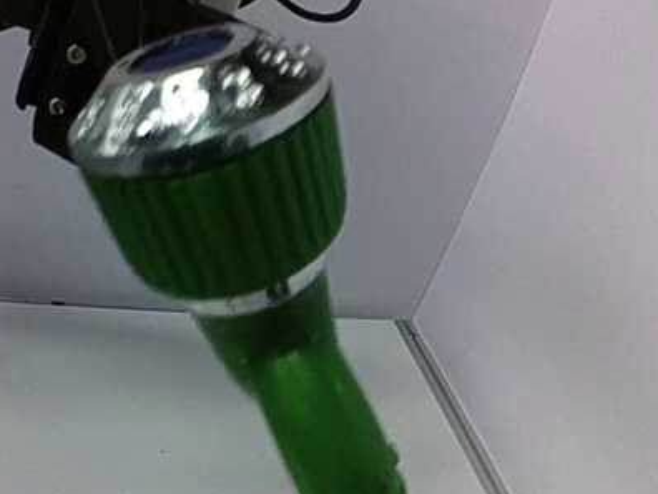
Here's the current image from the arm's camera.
Q: What's the distance from my viewpoint to pixel <19, 212>, in centimeters? Tell me briefly.
A: Close to 65.1 cm.
Q: At what distance from the camera does pixel <411, 123> appear, in centimeters? Tell me briefly.
A: 76.0 cm, roughly.
Q: Estimate the camera's range to pixel <286, 142>. I need it in centimeters. Tell me briefly.
A: Roughly 8.6 cm from the viewpoint.
Q: how far away is pixel <594, 443> from the camera in this shot
I need it in centimeters. Tell me briefly.
A: About 59.5 cm.
